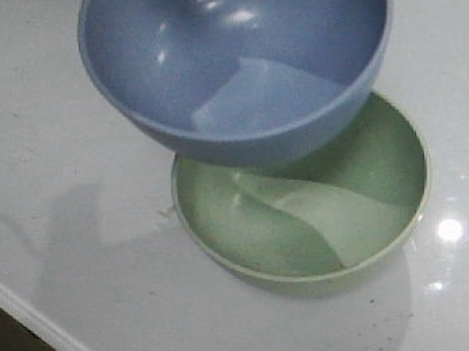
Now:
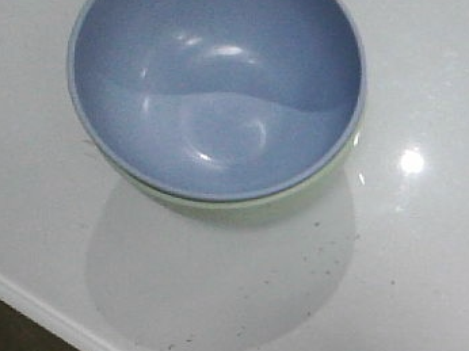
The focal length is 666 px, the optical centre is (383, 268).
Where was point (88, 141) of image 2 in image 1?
[163, 213]
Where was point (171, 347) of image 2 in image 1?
out of view
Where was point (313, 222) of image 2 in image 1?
[369, 300]
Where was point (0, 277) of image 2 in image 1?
[73, 338]
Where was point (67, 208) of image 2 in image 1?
[139, 275]
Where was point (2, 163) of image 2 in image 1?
[82, 230]
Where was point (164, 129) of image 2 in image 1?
[235, 206]
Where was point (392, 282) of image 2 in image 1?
out of view
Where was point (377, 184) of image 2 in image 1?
[431, 266]
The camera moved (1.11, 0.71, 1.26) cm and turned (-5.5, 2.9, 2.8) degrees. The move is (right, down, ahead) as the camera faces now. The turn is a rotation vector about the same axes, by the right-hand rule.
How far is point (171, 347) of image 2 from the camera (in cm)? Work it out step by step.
In image 1: out of view, so can't triangulate
Depth ≈ 33.3 cm
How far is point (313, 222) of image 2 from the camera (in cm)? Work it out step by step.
In image 1: (369, 300)
Lens distortion: small
Corrected for the turn = (369, 300) rotated by (5.5, -2.9, -2.8) degrees = (335, 238)
Parallax in x = 335 − 313 = 22 px
Pixels from centre = 335 − 383 = -48 px
Depth = (focal length × move right − pixels from centre × move ahead) ÷ parallax = (666 × 1.11 − (-48) × 1.26) ÷ 22 = (739.26 − (-60.48)) ÷ 22 = 799.74 ÷ 22 = 36.4 cm
